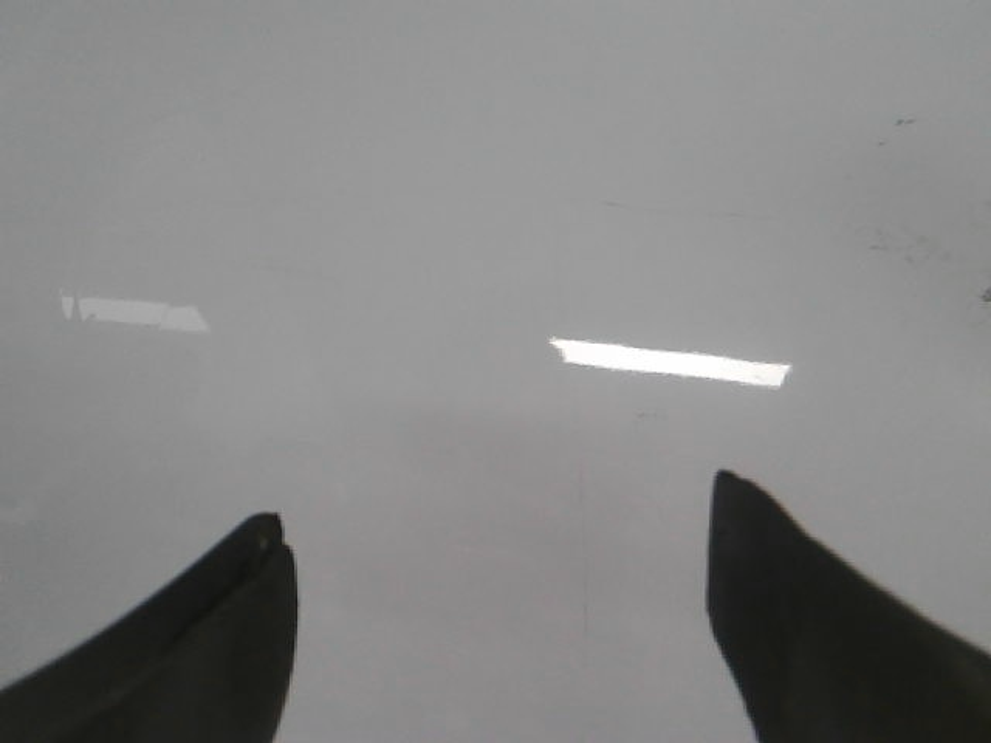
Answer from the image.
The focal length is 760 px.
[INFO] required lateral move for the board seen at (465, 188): left
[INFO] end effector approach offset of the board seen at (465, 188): 11.3 inches
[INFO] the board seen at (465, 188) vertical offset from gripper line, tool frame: up: 0.6 inches
